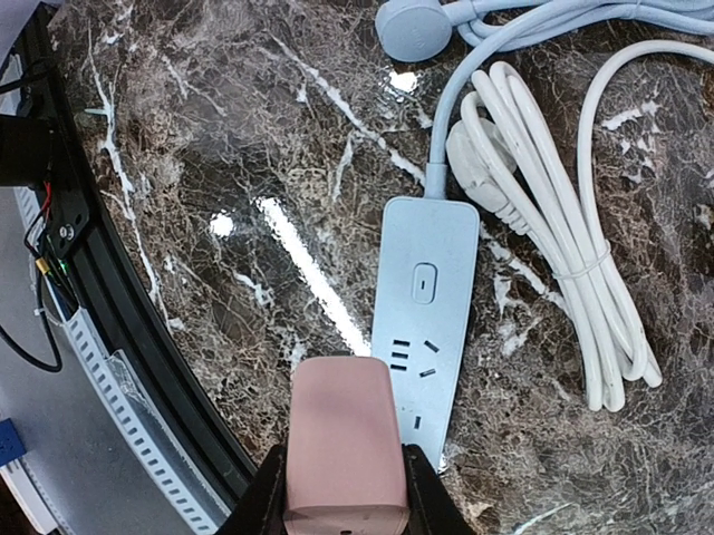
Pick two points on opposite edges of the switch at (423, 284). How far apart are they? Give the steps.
Real span ≈ 1.8 cm
Opposite edges: (422, 303), (426, 263)
Apparent span = √((426 − 422)² + (303 − 263)²) = 40 px
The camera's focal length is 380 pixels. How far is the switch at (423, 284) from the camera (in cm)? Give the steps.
Distance = focal length × real span ÷ apparent span = 380 × 1.8 ÷ 40 = 17.1 cm
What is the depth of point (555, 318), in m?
0.179
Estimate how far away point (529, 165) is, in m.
0.138
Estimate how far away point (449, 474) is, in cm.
20.6
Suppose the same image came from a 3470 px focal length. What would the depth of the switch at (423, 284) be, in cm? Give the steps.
Distance = focal length × real span ÷ apparent span = 3470 × 1.8 ÷ 40 = 156.2 cm
